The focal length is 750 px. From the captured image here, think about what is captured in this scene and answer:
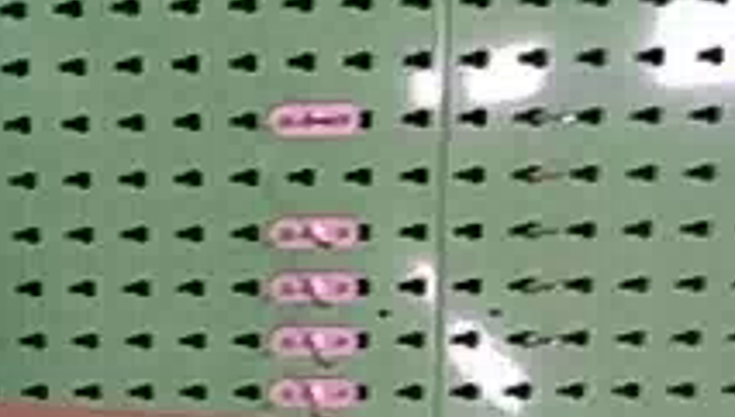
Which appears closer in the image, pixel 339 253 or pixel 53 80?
pixel 53 80

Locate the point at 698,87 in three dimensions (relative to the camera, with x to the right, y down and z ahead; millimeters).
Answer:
(272, -101, 694)

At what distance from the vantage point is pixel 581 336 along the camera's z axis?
734 millimetres

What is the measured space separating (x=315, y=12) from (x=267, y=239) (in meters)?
0.202

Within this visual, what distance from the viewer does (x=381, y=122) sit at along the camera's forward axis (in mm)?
663

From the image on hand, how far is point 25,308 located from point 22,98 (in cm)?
19.3

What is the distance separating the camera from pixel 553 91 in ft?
2.226

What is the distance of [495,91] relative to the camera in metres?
0.672

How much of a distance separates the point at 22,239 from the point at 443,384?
1.356 ft

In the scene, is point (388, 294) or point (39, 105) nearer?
point (39, 105)

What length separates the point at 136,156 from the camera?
635 mm

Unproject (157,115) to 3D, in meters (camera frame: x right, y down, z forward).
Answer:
(-0.184, -0.082, 0.632)

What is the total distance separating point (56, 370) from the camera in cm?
65.4

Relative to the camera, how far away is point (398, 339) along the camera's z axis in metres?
0.705

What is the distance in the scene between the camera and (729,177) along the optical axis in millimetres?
714

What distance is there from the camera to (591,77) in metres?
0.681

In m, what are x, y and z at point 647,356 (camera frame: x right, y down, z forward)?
(0.248, 0.136, 0.736)

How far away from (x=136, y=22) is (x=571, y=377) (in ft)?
1.667

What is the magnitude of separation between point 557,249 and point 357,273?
17.8cm

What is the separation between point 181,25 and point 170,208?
0.523ft

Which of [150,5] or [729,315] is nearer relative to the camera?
[150,5]
